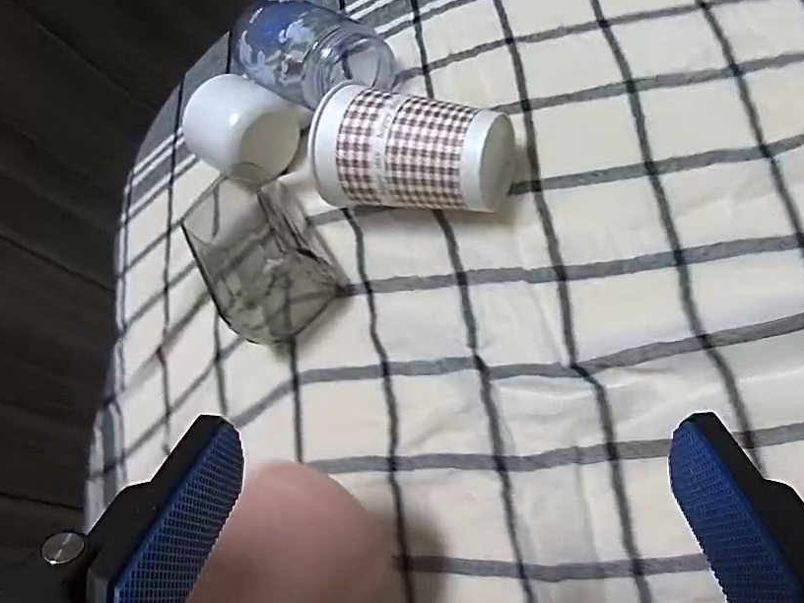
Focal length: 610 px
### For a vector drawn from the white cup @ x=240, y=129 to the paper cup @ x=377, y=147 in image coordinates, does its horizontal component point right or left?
right

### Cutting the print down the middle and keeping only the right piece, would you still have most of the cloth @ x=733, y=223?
yes

